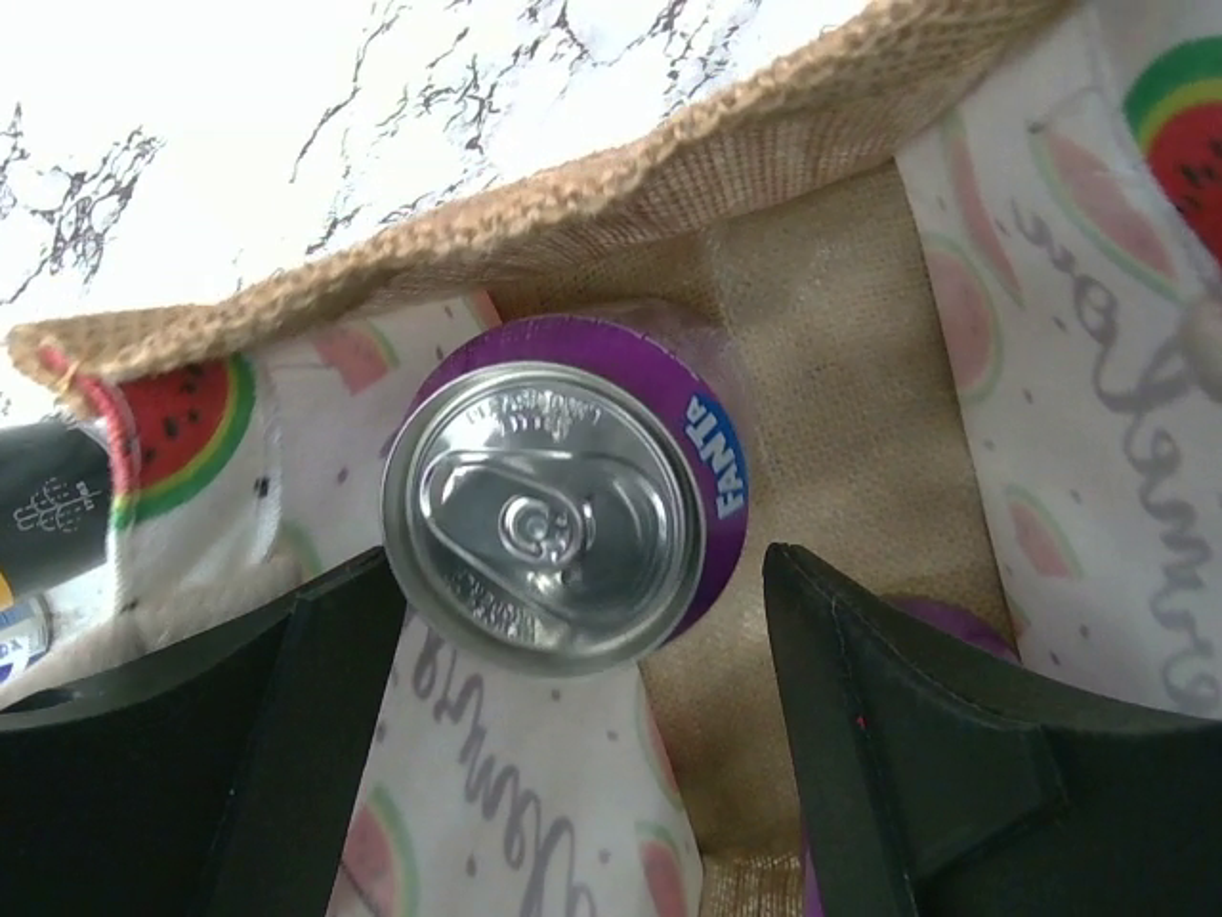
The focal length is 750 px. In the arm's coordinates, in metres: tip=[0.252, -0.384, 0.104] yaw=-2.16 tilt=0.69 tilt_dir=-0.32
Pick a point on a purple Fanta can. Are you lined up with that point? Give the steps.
Purple Fanta can: at (566, 491)
Going straight down, the gripper lands at: (581, 561)
Offset right in the image ≈ 0.005 m
Offset up in the image ≈ 0.021 m
Image right, in the arm's axes = (cos(yaw), sin(yaw)) = (cos(-2.16), sin(-2.16)) = (-0.556, -0.831)
Image up, in the arm's axes = (-sin(yaw), cos(yaw)) = (0.831, -0.556)
Move = offset right × image right + offset up × image up = 0.005 × (-0.556, -0.831) + 0.021 × (0.831, -0.556) = (0.015, -0.016) m
New position = tip + move = (0.252, -0.384) + (0.015, -0.016) = (0.267, -0.400) m
Length of the move = √(0.015² + (-0.016)²) = 0.022 m
Lined up (within 0.02 m)? 0.022 ≥ 0.02, so no
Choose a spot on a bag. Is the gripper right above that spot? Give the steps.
Bag: at (875, 449)
Going straight down, the gripper lands at: (581, 561)
Offset right in the image ≈ 0.065 m
Offset up in the image ≈ 0.009 m
Image right, in the arm's axes = (cos(yaw), sin(yaw)) = (cos(-2.16), sin(-2.16)) = (-0.556, -0.831)
Image up, in the arm's axes = (-sin(yaw), cos(yaw)) = (0.831, -0.556)
Move = offset right × image right + offset up × image up = 0.065 × (-0.556, -0.831) + 0.009 × (0.831, -0.556) = (-0.029, -0.059) m
New position = tip + move = (0.252, -0.384) + (-0.029, -0.059) = (0.223, -0.443) m
Length of the move = √((-0.029)² + (-0.059)²) = 0.066 m
Lined up (within 0.02 m)? 0.066 ≥ 0.02, so no
